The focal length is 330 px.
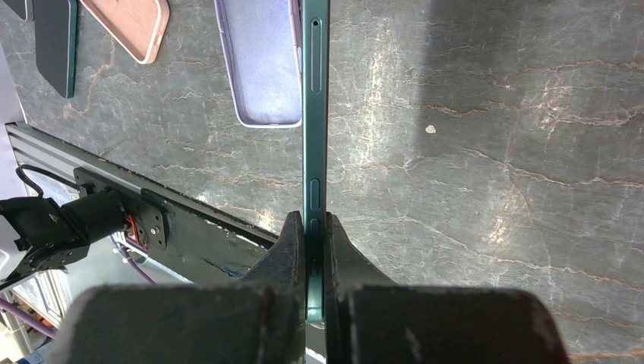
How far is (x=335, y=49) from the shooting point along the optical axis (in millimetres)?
251

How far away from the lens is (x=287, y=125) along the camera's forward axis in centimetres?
29.2

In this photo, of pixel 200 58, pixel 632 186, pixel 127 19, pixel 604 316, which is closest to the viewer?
pixel 632 186

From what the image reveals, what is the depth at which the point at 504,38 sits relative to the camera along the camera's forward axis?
19.8 cm

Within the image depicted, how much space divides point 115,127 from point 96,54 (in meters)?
0.089

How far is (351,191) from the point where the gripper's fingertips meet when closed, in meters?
0.143

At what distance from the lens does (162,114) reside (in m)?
0.372

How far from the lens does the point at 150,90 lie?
1.204ft

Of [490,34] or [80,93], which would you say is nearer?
[490,34]

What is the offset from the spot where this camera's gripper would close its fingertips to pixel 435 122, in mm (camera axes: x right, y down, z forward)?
(85, -61, 86)

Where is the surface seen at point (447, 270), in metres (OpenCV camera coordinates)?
(0.106, 0.073, 0.272)

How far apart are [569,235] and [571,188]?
0.034 meters

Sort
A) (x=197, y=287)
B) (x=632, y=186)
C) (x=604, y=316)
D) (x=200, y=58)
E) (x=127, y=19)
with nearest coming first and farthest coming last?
(x=197, y=287)
(x=632, y=186)
(x=604, y=316)
(x=200, y=58)
(x=127, y=19)

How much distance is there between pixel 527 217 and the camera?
22.8cm

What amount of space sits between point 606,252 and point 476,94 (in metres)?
0.134

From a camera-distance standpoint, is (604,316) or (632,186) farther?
(604,316)

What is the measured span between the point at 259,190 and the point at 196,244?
0.149 meters

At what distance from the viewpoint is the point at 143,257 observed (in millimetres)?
508

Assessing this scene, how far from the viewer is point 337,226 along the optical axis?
124 millimetres

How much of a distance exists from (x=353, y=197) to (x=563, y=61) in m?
0.173

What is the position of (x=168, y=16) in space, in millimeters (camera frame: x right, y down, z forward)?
(-148, -162, 315)

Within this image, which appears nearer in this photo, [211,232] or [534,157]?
[534,157]

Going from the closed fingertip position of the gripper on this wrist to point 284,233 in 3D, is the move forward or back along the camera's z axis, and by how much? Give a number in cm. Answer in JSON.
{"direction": "back", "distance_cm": 3.6}

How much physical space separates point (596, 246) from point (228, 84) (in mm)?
318

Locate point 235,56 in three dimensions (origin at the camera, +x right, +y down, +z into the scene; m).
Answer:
(-0.077, -0.114, 0.294)

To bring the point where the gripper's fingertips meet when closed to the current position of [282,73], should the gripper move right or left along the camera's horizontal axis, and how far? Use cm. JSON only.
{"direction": "left", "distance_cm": 3.1}

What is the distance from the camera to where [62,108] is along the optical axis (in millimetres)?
471
